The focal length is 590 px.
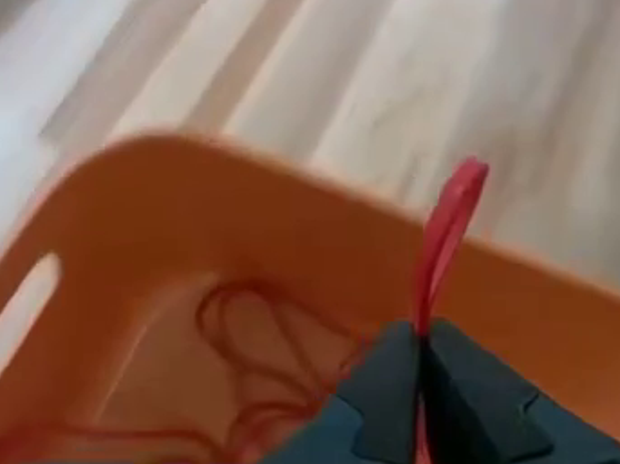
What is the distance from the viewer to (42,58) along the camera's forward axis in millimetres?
292

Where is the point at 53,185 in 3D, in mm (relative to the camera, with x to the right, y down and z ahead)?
(-71, -13, 171)

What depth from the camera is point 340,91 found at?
296 millimetres

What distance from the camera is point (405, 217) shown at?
0.175 metres

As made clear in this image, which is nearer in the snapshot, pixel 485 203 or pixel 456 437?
pixel 456 437

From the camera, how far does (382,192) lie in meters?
0.270

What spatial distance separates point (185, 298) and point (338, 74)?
13.9 cm

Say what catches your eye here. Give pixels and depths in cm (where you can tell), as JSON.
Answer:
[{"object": "orange-red basket", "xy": [149, 170], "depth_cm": 18.9}, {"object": "red rubber band", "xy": [447, 242]}]

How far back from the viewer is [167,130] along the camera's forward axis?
0.593 ft

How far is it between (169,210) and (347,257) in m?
0.063

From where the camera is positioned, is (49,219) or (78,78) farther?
(78,78)

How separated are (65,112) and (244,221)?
12.4 cm

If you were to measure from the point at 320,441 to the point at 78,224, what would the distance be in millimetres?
143

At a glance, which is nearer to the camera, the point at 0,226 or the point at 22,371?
the point at 22,371

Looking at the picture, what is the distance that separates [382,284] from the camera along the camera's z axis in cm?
20.8

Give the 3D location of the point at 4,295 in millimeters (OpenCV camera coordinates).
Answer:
(-82, 17, 166)

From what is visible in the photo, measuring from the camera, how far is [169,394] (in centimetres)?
22.1

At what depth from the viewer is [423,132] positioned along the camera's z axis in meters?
0.288
